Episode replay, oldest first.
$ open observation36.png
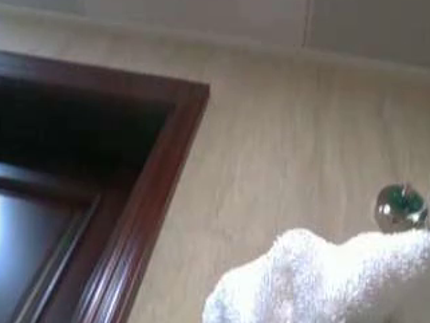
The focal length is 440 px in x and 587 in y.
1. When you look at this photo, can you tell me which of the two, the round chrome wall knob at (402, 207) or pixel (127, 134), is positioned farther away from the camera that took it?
Pixel (127, 134)
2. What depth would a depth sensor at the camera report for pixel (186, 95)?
97.8 cm
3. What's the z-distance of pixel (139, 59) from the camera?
113.1 cm
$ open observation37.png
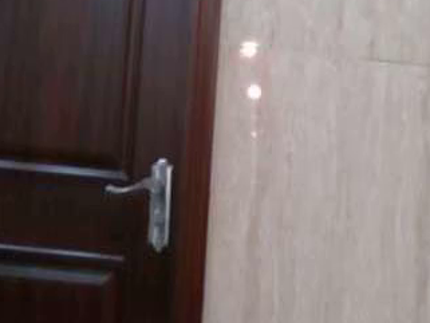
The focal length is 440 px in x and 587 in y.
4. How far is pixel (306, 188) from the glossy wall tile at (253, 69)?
21.1 cm
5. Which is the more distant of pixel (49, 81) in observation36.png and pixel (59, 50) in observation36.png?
Pixel (59, 50) in observation36.png
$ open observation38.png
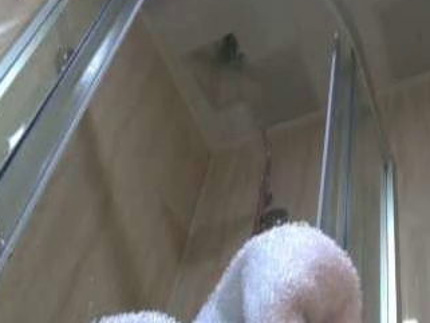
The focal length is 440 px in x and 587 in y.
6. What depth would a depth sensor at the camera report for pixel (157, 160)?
187.0 cm
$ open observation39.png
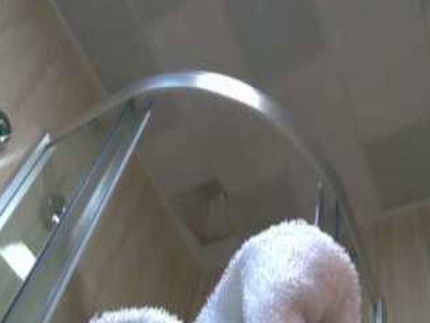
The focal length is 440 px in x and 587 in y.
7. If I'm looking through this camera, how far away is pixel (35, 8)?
168.2 cm
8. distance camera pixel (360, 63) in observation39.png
150.8 cm
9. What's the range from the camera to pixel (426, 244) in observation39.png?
156.5 cm
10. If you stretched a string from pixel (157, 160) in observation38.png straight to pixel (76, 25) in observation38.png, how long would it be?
51.9 cm
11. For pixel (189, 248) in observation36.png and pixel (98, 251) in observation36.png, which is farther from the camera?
Pixel (98, 251) in observation36.png
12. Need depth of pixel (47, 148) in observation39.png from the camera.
155.2 cm
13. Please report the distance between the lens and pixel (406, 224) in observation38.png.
139.1 cm
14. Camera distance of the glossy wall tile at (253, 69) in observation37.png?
89.4 cm
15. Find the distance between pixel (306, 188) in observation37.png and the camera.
85.5 cm
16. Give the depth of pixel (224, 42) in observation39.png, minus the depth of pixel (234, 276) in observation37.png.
77.0 cm
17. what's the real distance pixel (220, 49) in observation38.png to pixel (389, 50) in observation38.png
69.4 cm
